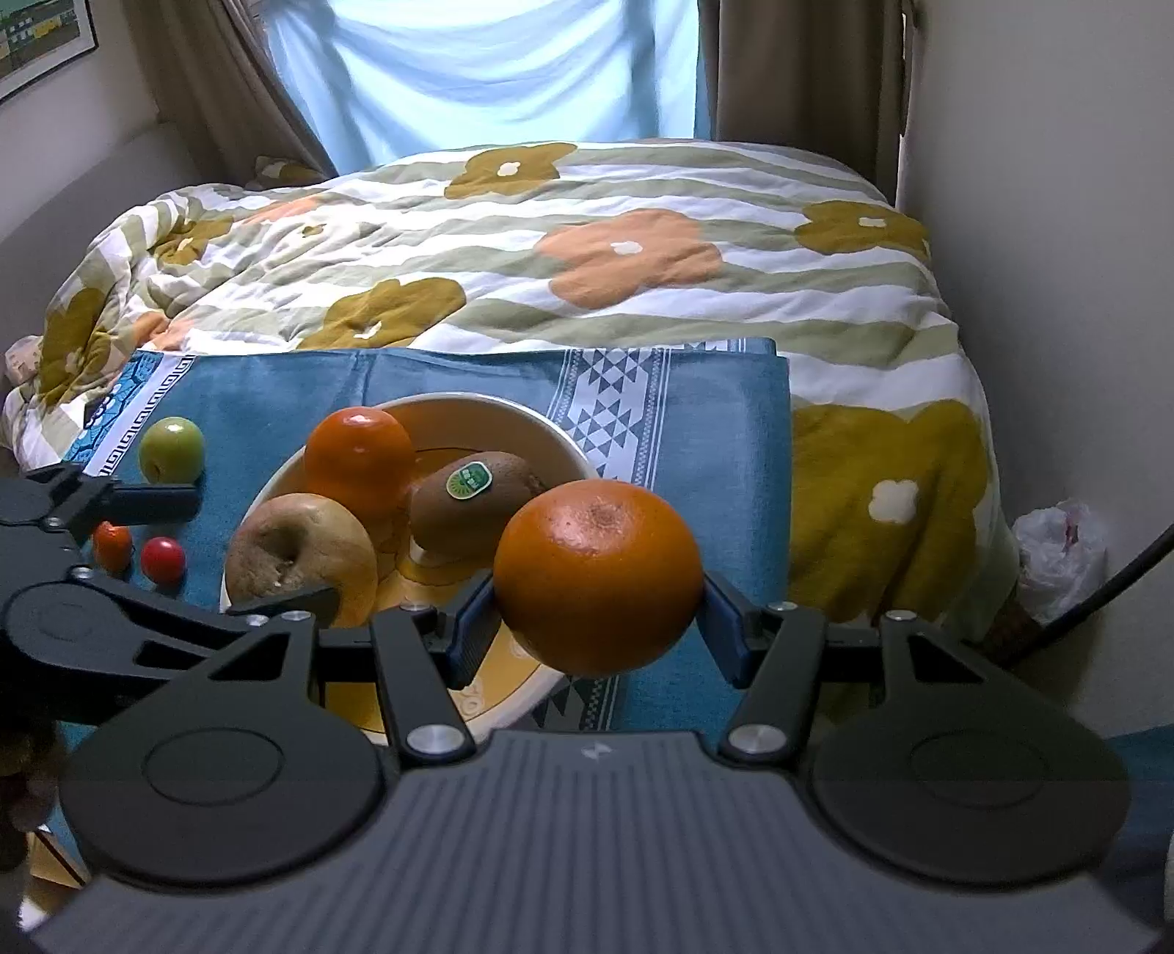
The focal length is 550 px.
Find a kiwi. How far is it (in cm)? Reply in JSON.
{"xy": [454, 528], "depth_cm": 23.7}
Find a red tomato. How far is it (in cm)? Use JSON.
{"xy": [165, 561], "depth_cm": 25.7}
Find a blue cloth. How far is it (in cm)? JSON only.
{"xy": [389, 81], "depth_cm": 127.6}
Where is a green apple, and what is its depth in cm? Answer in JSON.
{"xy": [169, 448], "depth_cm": 29.4}
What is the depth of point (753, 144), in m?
1.081
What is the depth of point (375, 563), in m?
0.226
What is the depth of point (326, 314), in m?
0.810
